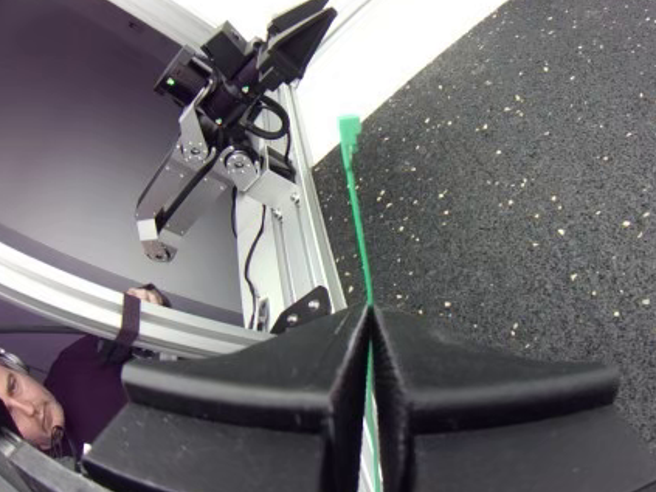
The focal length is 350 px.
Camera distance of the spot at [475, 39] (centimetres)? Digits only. 38.2
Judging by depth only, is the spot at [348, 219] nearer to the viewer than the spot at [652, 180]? no
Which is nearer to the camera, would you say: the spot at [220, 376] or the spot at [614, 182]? spot at [220, 376]
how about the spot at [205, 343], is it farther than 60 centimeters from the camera no
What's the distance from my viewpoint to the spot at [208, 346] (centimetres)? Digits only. 27.6
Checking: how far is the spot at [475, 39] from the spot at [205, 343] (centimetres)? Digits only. 47.5
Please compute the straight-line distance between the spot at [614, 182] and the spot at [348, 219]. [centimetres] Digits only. 31.5
